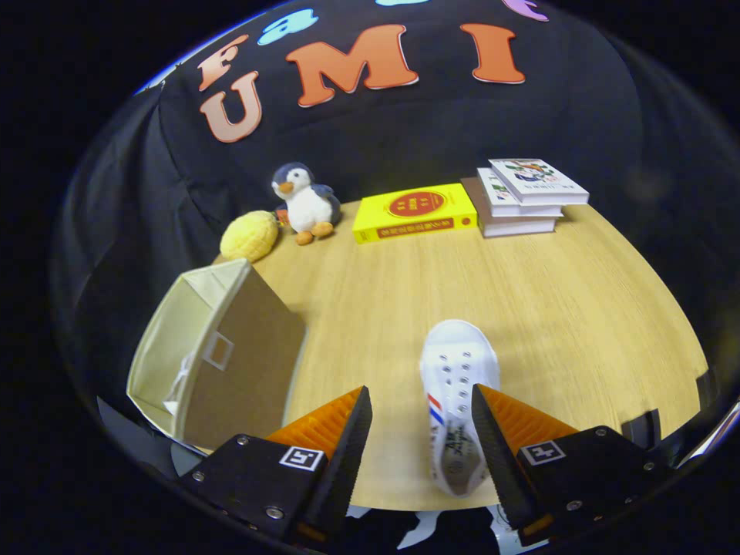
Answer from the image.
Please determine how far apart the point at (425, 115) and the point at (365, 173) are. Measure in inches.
about 11.1 in
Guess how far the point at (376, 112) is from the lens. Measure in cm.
about 58.2 cm
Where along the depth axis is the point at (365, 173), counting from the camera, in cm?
about 75.0 cm
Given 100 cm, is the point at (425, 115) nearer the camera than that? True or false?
true
